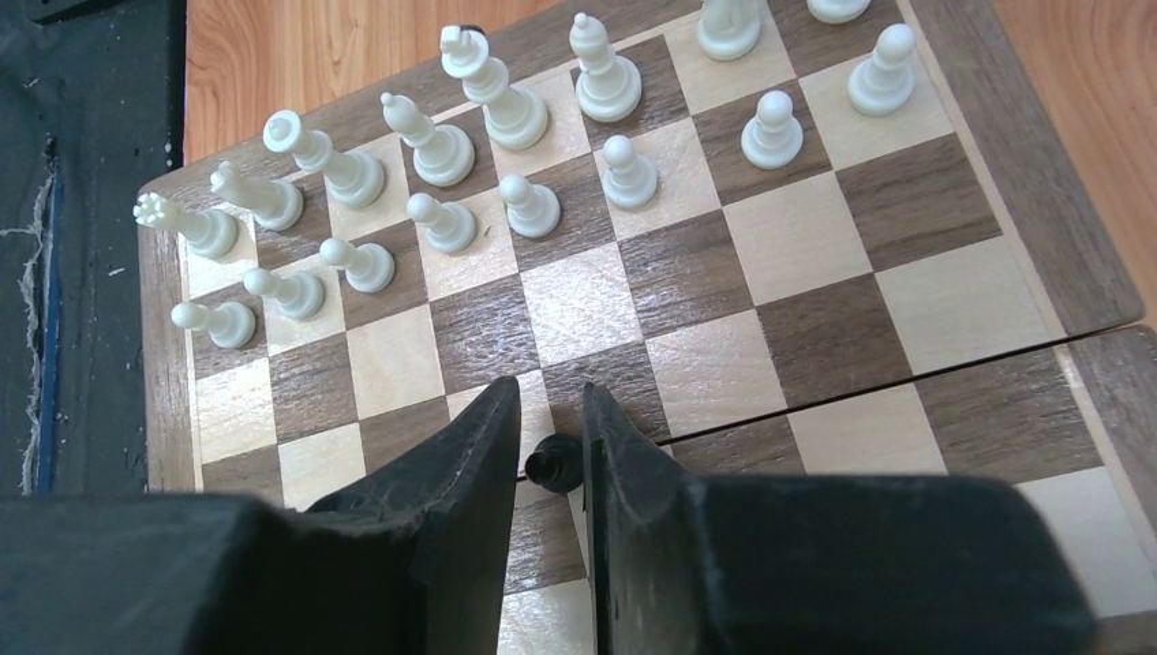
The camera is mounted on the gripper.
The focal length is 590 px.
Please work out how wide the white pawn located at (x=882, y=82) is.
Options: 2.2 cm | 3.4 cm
2.2 cm
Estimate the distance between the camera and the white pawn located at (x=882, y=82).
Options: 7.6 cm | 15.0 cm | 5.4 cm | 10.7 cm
15.0 cm
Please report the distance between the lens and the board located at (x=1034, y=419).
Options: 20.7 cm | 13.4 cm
13.4 cm
